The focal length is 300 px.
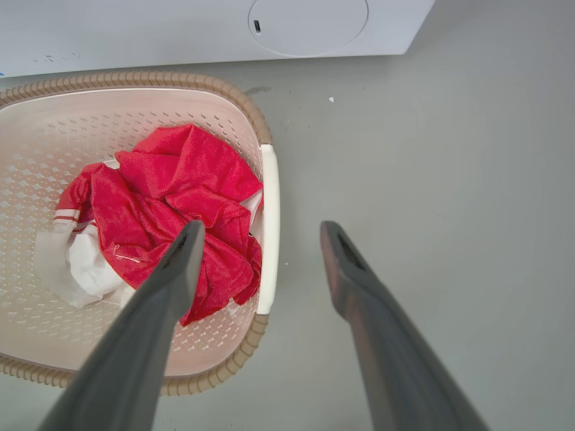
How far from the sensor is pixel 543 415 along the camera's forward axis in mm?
336

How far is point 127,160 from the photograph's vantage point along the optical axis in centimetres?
31.0

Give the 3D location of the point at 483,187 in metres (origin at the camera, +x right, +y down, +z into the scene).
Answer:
(0.224, -0.032, 0.358)

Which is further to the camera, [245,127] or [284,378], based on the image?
[284,378]

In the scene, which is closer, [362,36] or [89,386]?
[89,386]

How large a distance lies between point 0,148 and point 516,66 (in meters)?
0.59

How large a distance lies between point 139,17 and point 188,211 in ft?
0.68

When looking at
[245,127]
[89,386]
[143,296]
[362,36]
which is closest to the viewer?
[89,386]

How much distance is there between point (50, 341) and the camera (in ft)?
0.81

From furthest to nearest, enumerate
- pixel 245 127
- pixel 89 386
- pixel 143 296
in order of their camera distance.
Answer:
pixel 245 127, pixel 143 296, pixel 89 386

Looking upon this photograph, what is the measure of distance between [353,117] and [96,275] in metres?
0.35

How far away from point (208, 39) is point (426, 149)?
0.28m

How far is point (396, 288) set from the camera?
1.157 ft

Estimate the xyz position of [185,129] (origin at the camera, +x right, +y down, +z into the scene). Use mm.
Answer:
(-104, -88, 291)

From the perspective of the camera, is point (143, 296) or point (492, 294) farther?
point (492, 294)

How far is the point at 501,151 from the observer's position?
360mm

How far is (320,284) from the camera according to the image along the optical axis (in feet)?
1.17

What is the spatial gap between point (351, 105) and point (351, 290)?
334 millimetres

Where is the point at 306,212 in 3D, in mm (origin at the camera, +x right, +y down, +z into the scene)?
(22, -4, 364)

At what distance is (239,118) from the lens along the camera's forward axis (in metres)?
0.25

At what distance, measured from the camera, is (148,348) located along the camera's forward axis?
70mm

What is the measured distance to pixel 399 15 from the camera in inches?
11.60

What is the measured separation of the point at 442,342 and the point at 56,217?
1.539 feet
